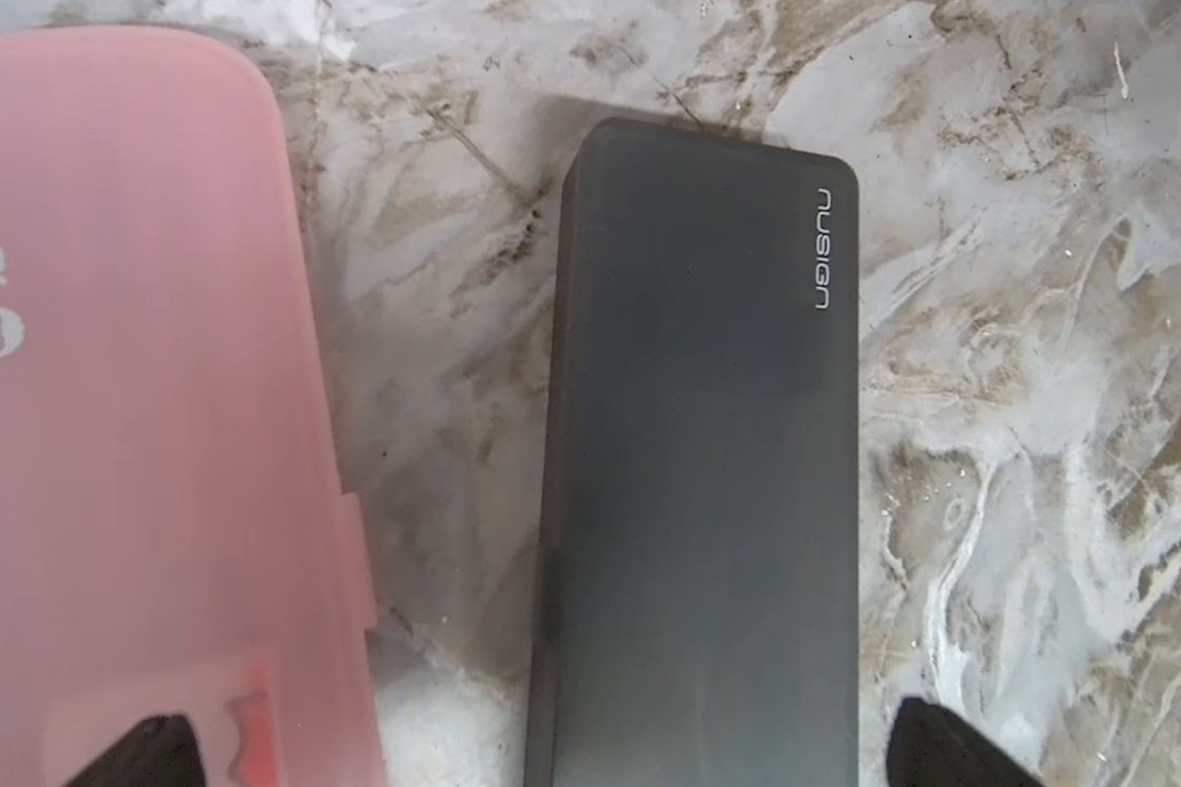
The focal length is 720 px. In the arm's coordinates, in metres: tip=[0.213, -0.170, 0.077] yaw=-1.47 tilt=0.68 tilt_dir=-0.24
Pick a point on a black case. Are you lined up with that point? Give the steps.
Black case: pixel (689, 756)
Going straight down, the gripper lands at: (467, 632)
Offset right in the image ≈ 0.041 m
Offset up in the image ≈ -0.019 m
Image right, in the arm's axes = (cos(yaw), sin(yaw)) = (cos(-1.47), sin(-1.47)) = (0.101, -0.995)
Image up, in the arm's axes = (-sin(yaw), cos(yaw)) = (0.995, 0.101)
Move = offset right · image right + offset up · image up = 0.041 · (0.101, -0.995) + (-0.019) · (0.995, 0.101) = (-0.015, -0.043) m
Target = tip + move = (0.213, -0.170) + (-0.015, -0.043) = (0.198, -0.213) m
Distance to move = √((-0.015)² + (-0.043)²) = 0.046 m
Lined up (within 0.02 m)? 0.046 ≥ 0.02, so no
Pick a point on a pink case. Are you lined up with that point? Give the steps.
Pink case: pixel (134, 534)
Going straight down, the gripper lands at: (467, 632)
Offset right in the image ≈ -0.064 m
Offset up in the image ≈ 0.024 m
Image right, in the arm's axes = (cos(yaw), sin(yaw)) = (cos(-1.47), sin(-1.47)) = (0.101, -0.995)
Image up, in the arm's axes = (-sin(yaw), cos(yaw)) = (0.995, 0.101)
Move = offset right · image right + offset up · image up = -0.064 · (0.101, -0.995) + 0.024 · (0.995, 0.101) = (0.017, 0.066) m
Target = tip + move = (0.213, -0.170) + (0.017, 0.066) = (0.230, -0.104) m
Distance to move = √(0.017² + 0.066²) = 0.068 m
Lined up (within 0.02 m)? 0.068 ≥ 0.02, so no
